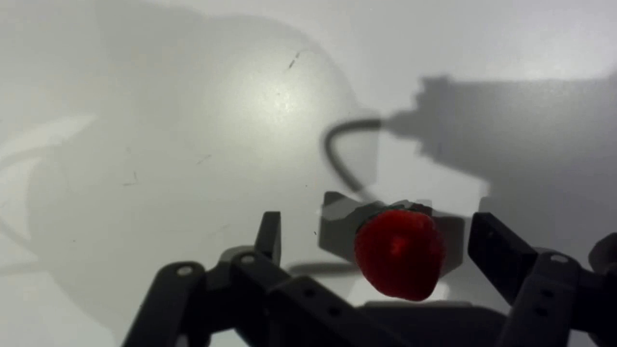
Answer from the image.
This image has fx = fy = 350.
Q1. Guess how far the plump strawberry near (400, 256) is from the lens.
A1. 17.1 centimeters

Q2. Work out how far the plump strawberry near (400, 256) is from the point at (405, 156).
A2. 6.0 centimeters

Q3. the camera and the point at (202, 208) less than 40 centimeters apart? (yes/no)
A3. Yes

